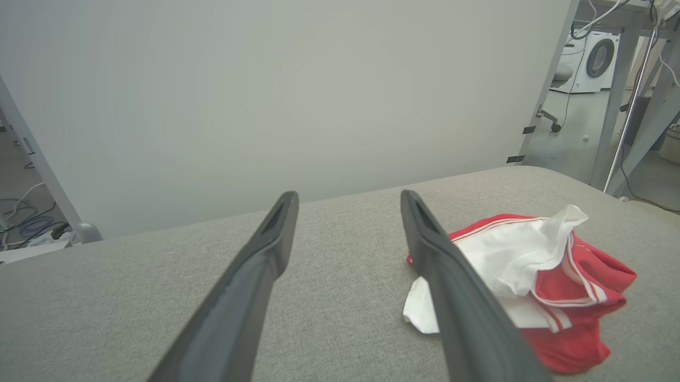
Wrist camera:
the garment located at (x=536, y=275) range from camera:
199 mm
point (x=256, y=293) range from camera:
68 mm
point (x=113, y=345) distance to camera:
224 mm
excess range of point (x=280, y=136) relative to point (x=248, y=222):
182 mm
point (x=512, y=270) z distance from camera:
206 mm
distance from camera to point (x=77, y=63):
429 mm
